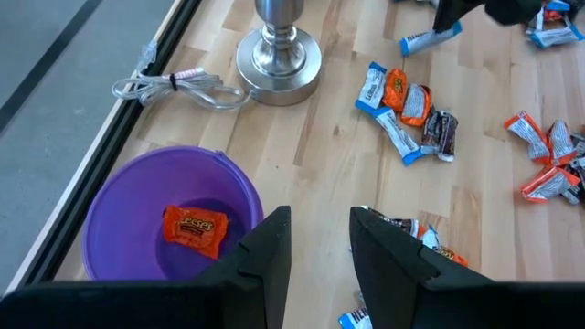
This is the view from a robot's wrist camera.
Q1. Moving forward 0.3 metres along where it's aimed, does the hand stay short of the purple cup at (120,196)? True or false?
A1. false

Q2. In which lateral direction, left or right, does the purple cup at (120,196) sit relative to the gripper?
A2. left

